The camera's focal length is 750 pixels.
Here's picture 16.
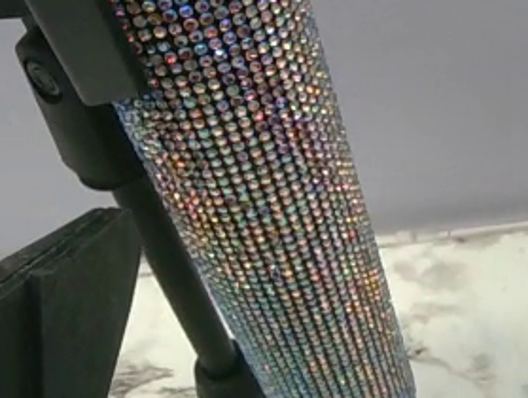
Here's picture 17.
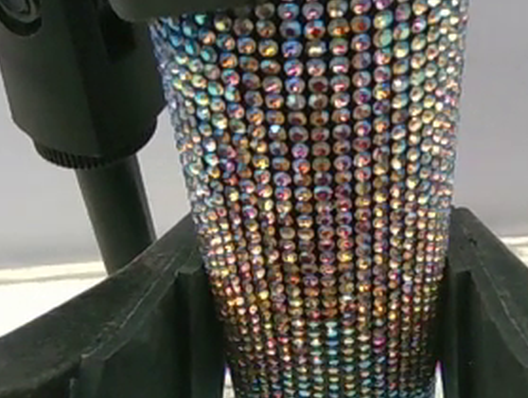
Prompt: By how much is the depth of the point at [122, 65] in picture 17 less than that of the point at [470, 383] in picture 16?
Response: 10.3 inches.

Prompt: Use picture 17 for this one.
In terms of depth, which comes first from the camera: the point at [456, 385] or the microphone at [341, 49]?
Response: The microphone at [341, 49].

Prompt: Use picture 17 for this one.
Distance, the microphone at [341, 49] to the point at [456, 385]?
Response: 2.6 inches.

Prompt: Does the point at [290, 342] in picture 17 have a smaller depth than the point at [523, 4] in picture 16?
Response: Yes.

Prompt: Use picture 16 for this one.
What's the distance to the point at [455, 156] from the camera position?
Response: 16.7 inches.

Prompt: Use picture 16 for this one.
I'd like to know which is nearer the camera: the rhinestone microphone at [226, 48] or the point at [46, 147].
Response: The rhinestone microphone at [226, 48].

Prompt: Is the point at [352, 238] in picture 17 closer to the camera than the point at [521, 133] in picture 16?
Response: Yes.

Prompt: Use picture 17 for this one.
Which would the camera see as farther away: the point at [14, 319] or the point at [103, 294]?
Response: The point at [14, 319].

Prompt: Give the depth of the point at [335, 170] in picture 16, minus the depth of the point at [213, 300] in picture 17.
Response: 0.9 inches.

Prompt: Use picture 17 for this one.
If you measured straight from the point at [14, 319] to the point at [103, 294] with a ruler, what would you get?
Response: 13.2 inches.

